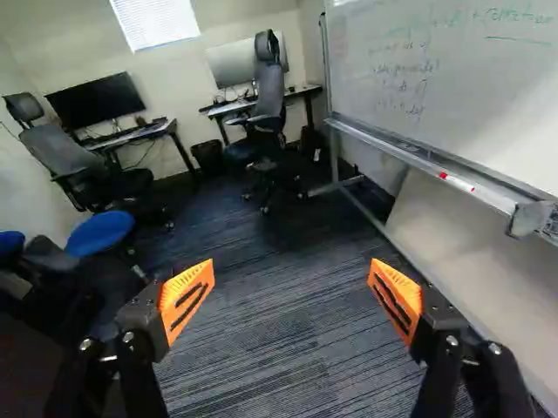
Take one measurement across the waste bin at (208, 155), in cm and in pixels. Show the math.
Physical size ~ 43.6 cm
Edges: (204, 142), (215, 176)
Apparent size = sqrt((215 - 204)**2 + (176 - 142)**2) = 36 px
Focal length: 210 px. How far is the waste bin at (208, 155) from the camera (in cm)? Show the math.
Depth = focal length * physical size / apparent size = 210 * 43.6 / 36 = 254.3 cm
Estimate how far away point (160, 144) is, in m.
2.619
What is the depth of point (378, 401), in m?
0.774
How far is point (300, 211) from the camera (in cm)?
180.2
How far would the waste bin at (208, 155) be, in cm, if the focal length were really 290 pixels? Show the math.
Depth = focal length * physical size / apparent size = 290 * 43.6 / 36 = 351.2 cm
